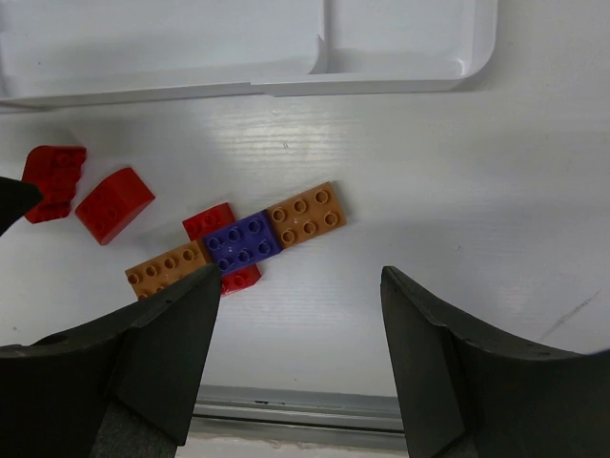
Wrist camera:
Q1. After mirroring the image left-to-right, on which side of the gripper, left or right, would the red square plastic brick at x=121, y=196 sit?
A1. right

Q2. After swapping the positions of the orange-brown brick at x=312, y=214 and the red square plastic brick at x=121, y=196 in an editor, which side of the red square plastic brick at x=121, y=196 is the orange-brown brick at x=312, y=214 on, left or right?
A2. left

Q3. Should the camera swing right or left to bring the white plastic tray at x=71, y=52 toward the centre of the view?
A3. left

Q4. To approach the blue-purple brick at x=244, y=242 from its side facing away from the gripper, should you come in from the left or right, in the camera's view?
A4. left

